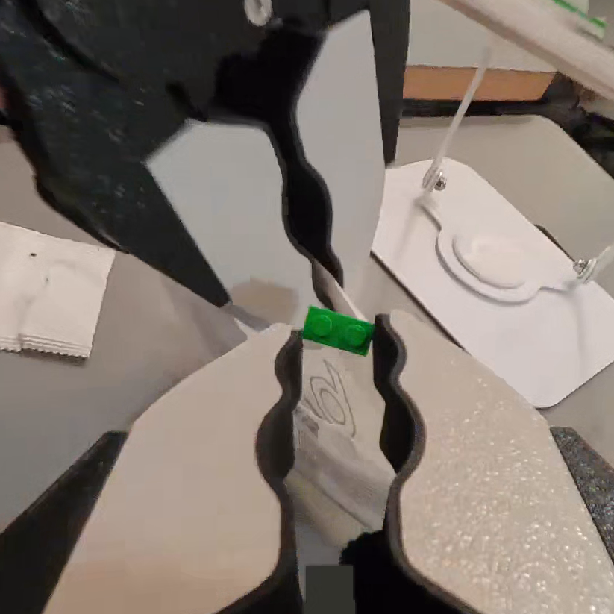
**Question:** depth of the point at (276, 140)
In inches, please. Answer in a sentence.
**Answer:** I'd estimate 5.6 inches.

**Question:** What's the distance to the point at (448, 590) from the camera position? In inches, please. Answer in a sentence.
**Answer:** I'd say 2.6 inches.

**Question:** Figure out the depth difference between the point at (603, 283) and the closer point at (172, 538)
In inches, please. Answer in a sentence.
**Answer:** It's 16.2 inches farther away.

